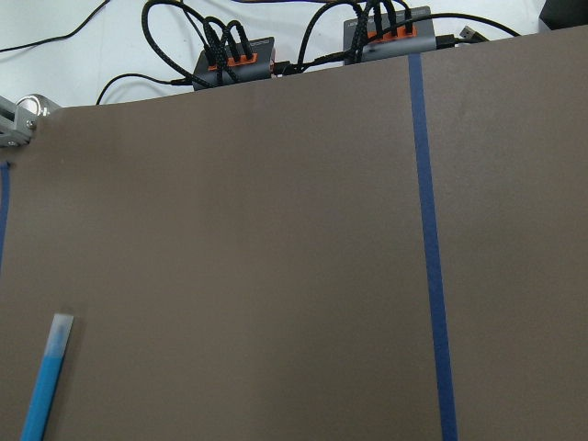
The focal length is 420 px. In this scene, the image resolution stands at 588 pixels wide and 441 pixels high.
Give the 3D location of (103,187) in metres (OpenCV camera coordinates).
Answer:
(-0.179, -0.029, 0.398)

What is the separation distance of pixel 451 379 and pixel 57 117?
42.9 centimetres

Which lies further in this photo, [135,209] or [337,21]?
[337,21]

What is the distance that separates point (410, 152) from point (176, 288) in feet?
0.729

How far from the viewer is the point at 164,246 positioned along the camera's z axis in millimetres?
370

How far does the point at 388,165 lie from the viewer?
338 mm

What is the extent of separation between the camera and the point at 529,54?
1.085 feet

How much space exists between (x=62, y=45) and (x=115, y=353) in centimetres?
46.7

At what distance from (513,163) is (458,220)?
5.9cm

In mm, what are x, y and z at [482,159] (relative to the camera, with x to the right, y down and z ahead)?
(143, -45, 322)

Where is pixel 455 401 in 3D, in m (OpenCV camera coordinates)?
(0.110, 0.125, 0.290)

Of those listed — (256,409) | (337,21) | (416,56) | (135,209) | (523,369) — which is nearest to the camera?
(523,369)

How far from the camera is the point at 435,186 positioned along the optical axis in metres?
0.326

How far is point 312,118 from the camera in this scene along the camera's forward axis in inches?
14.30

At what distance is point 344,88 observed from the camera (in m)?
0.362

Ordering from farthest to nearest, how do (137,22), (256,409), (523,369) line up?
(137,22), (256,409), (523,369)

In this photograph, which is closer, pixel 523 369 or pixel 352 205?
pixel 523 369

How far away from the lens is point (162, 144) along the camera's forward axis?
0.394 m

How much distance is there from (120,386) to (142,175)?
0.603ft

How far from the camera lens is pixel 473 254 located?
308 mm

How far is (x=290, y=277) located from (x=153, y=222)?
0.136 metres

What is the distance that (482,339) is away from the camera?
29.4cm

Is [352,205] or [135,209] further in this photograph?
[135,209]
